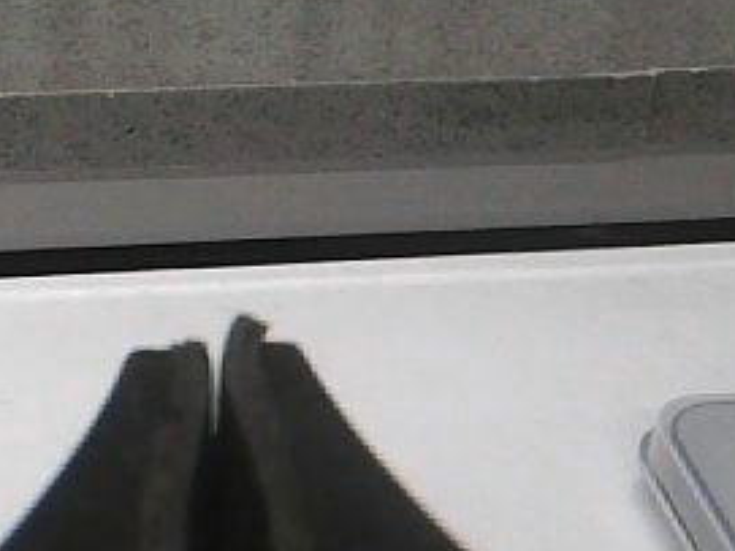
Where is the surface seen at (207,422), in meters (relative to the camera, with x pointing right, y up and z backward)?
(-0.013, -0.012, -0.111)

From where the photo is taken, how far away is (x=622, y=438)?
550mm

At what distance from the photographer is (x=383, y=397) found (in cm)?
55.7

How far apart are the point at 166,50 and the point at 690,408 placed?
0.273 meters

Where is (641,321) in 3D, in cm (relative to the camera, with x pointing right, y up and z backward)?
(12.1, -1.9, -61.9)

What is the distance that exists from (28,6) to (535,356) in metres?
0.295

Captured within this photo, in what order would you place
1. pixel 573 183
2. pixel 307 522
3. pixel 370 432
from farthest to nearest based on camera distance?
pixel 573 183 > pixel 370 432 > pixel 307 522

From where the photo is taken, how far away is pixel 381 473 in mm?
96

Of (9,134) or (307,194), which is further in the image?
(307,194)

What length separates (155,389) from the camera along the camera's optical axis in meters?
0.111

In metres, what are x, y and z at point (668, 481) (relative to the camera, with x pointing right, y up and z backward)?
(0.104, -0.070, -0.494)

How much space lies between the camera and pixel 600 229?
0.672 m

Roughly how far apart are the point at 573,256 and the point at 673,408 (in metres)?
0.162

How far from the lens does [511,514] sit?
1.665 feet

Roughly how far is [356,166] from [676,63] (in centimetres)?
15.3

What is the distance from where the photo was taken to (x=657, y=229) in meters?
0.679

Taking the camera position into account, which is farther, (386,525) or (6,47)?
(6,47)

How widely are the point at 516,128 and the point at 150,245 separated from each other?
0.584 feet

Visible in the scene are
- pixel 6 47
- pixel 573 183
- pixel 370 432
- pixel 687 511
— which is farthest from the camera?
pixel 573 183

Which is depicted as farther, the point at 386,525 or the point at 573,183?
the point at 573,183

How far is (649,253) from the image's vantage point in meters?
0.669

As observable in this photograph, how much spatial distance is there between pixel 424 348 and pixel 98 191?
0.529 feet

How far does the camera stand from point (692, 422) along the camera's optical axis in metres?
0.504
